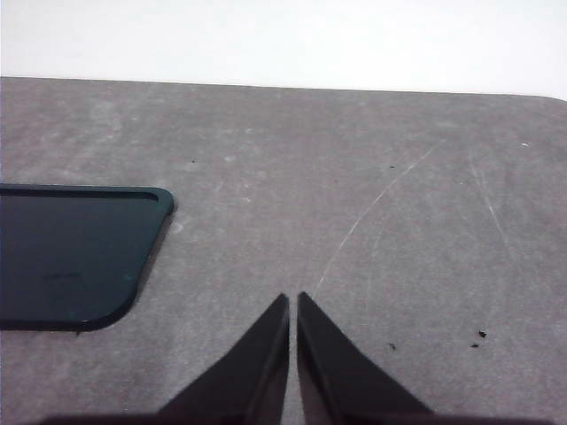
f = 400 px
The estimated depth of the black tray at <71, 258> from the camera is 0.299 m.
From the viewpoint of this photo, pixel <21, 107> is 0.555 m away.
From where the picture was taken, pixel <516, 237> is about 0.354 m away.
The distance from pixel <492, 248> to the black tray at <71, 258> is 0.336 m.
In this image, the depth of pixel <244, 258> is roughly 0.313 m.
Between pixel <397, 326> and pixel <217, 266>, the greater distance from the camera belongs to pixel <217, 266>.
Pixel <31, 249> lies at roughly 0.306 m from the camera.
